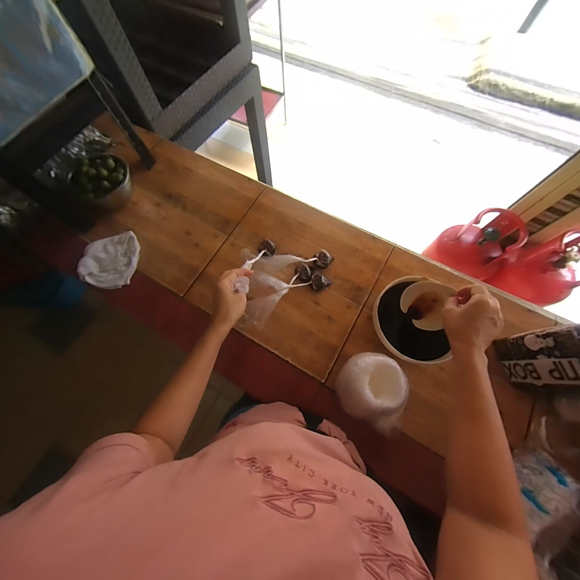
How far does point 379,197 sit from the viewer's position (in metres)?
2.219

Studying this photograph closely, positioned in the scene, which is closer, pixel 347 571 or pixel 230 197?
pixel 347 571

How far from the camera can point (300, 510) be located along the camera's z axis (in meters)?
0.203

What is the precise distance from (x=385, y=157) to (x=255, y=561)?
2.457 m

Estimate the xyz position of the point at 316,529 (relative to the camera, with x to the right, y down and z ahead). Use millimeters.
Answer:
(21, 186, 190)

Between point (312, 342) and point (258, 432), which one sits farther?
point (312, 342)

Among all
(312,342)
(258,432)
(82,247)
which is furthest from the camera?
(82,247)

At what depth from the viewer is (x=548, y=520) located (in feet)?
1.321

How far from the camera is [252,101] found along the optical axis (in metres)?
1.108

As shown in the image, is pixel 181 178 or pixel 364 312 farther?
pixel 181 178

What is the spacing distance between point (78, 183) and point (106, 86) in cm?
23.2

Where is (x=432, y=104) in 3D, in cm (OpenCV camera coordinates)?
(111.0, -144.5, 190.9)

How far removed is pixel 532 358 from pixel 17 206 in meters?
1.285

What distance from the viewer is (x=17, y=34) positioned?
40.7cm

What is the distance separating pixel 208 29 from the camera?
1.012 m

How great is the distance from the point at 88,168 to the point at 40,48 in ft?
0.761

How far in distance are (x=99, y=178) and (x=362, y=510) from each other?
821mm

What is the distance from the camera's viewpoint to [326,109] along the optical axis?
1.926 metres

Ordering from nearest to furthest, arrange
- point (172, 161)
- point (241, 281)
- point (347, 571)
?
point (347, 571) < point (241, 281) < point (172, 161)

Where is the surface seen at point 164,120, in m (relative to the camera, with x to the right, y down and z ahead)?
(-0.429, -0.577, 0.835)

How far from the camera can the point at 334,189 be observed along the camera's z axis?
228.8cm

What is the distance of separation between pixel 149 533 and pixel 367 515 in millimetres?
172

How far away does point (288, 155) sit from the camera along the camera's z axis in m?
2.149
